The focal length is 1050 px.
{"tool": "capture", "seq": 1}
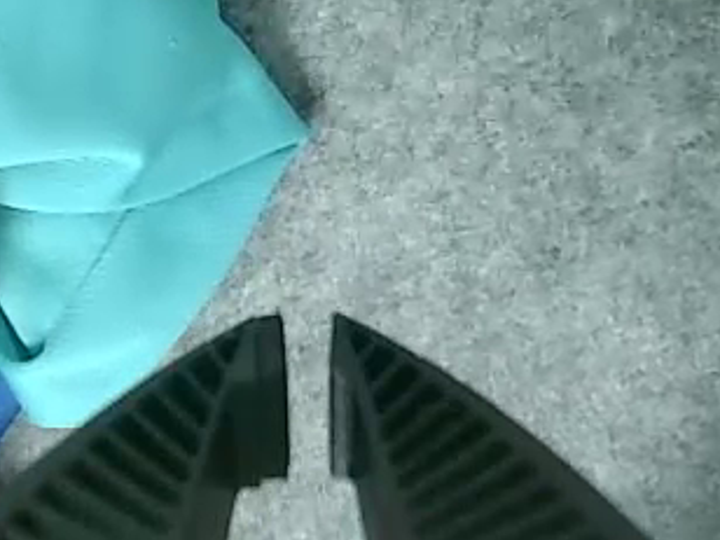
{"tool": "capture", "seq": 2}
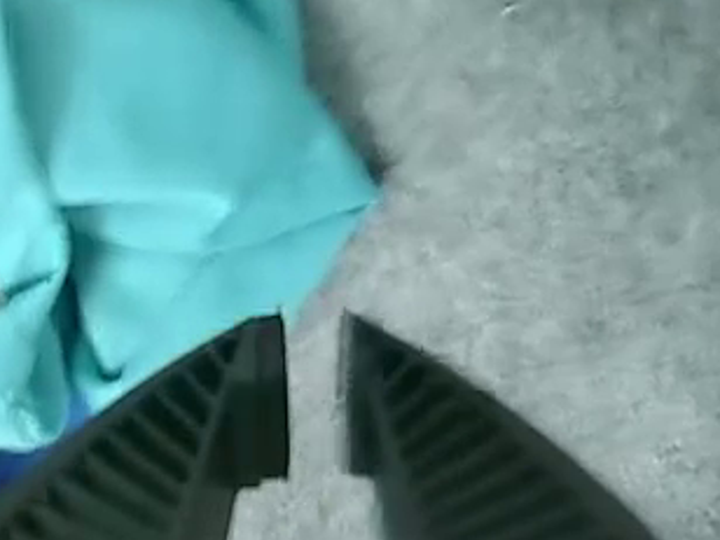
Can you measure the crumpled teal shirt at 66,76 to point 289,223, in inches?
2.5
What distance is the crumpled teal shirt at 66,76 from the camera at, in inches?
7.4
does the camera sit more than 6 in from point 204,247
yes
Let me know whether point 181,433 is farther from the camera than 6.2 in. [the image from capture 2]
no
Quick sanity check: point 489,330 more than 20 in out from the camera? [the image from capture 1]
no
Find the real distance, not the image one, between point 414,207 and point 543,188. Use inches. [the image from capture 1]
1.2
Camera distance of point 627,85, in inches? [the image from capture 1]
9.1
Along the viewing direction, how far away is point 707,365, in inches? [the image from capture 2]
10.2
